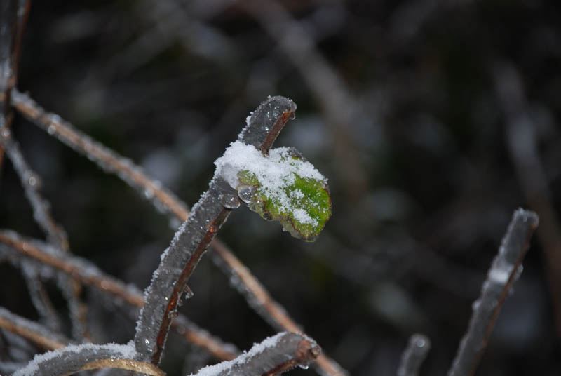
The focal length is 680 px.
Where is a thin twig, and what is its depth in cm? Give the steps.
Location: (200, 236)
Opposite edges: (137, 349), (278, 97)
Size in pixels = √((278 - 137)² + (349 - 97)²) = 289 px
Physical size ≈ 8.0 cm
Depth = focal length · physical size / size in pixels = 680 · 8.0 / 289 = 18.8 cm
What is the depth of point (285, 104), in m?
0.184
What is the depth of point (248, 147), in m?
0.185
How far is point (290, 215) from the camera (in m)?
0.183
